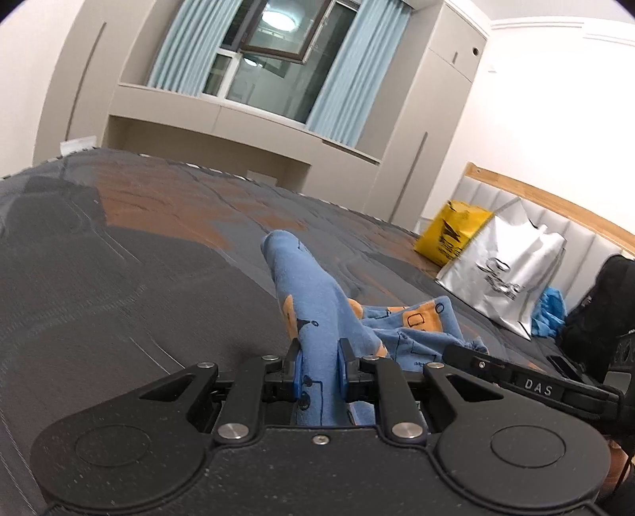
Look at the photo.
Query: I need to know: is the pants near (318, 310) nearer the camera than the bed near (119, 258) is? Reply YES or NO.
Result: YES
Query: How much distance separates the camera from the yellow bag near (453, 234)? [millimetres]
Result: approximately 932 millimetres
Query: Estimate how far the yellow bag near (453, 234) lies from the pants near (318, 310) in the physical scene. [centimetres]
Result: approximately 90.8 centimetres
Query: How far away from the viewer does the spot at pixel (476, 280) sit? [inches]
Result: approximately 29.5 inches
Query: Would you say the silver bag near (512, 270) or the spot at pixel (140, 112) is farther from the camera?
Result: the spot at pixel (140, 112)
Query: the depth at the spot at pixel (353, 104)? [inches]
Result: approximately 83.9 inches
